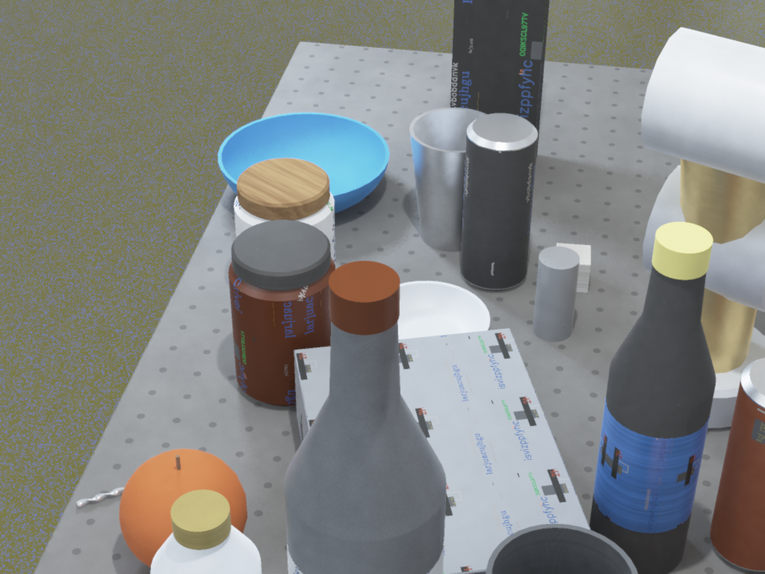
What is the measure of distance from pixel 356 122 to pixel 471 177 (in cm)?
21.7

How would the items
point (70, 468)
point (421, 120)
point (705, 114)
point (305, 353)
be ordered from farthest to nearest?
1. point (70, 468)
2. point (421, 120)
3. point (305, 353)
4. point (705, 114)

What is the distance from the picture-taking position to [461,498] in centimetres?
81.1

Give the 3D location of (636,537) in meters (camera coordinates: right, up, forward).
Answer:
(0.152, -0.150, 0.821)

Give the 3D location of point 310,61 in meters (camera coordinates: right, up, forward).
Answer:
(-0.074, 0.231, 1.407)

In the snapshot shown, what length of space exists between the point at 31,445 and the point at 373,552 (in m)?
1.67

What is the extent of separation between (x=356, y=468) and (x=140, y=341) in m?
1.84

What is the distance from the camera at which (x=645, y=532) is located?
0.82 m

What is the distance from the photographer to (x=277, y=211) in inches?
39.02

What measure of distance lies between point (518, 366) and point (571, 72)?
0.56 meters

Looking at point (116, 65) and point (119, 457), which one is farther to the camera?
point (116, 65)

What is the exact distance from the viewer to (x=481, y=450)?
2.771 feet

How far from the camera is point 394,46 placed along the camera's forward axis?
10.996ft

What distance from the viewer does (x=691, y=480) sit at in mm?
804

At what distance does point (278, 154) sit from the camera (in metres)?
1.23

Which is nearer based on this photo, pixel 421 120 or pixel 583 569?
pixel 583 569

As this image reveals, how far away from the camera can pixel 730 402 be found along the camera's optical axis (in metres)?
0.94

